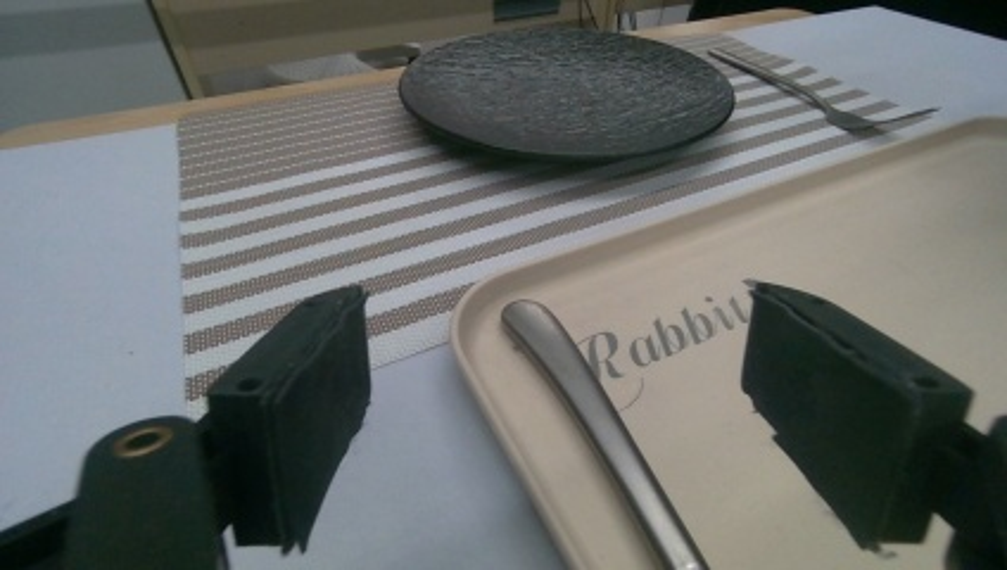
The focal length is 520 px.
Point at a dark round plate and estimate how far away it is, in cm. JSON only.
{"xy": [564, 93], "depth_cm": 34.3}
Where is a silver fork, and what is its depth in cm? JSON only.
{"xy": [844, 119], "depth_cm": 33.4}
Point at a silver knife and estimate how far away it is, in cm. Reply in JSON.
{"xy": [533, 326], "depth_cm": 18.8}
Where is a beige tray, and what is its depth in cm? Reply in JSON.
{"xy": [875, 231], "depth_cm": 24.1}
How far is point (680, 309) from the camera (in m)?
0.201
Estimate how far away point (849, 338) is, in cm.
7.6
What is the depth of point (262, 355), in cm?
7.2
